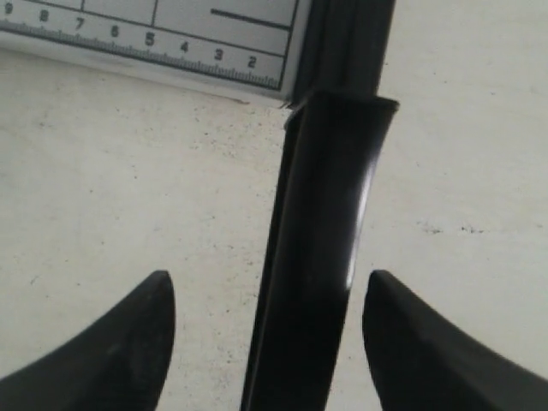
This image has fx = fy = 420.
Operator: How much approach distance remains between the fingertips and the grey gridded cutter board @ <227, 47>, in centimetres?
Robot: 2.8
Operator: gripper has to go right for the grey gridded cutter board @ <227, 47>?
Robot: no
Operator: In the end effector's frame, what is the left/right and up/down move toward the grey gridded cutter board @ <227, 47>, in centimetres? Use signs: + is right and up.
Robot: [-1.2, 6.7]
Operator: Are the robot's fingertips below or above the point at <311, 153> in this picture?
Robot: below
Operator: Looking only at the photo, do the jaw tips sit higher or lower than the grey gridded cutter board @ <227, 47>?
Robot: lower
